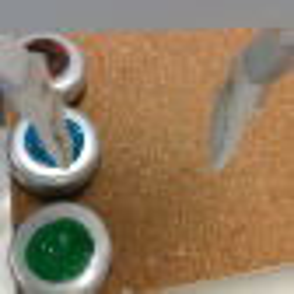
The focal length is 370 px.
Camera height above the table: 0.295 m
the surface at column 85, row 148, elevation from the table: 0.039 m
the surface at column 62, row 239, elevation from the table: 0.042 m
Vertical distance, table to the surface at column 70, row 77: 0.037 m
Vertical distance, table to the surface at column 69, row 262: 0.039 m
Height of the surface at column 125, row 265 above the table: 0.000 m
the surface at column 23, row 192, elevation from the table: 0.000 m
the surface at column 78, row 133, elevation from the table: 0.043 m
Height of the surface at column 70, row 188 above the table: 0.023 m
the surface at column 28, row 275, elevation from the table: 0.033 m
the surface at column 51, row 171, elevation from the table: 0.039 m
